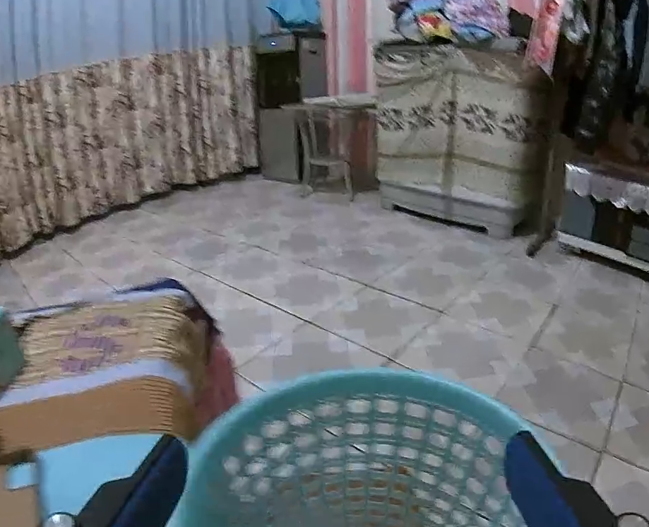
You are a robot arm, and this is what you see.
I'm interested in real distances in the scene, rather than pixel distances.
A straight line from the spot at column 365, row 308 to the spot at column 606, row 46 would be 137 cm long.
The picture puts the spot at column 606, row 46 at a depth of 125 cm.
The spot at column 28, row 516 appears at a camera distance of 21 cm.
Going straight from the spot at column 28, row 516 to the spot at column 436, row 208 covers 207 cm.
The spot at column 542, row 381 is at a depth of 102 cm.
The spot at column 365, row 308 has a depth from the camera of 140 cm.
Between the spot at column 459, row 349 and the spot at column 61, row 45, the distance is 254 cm.
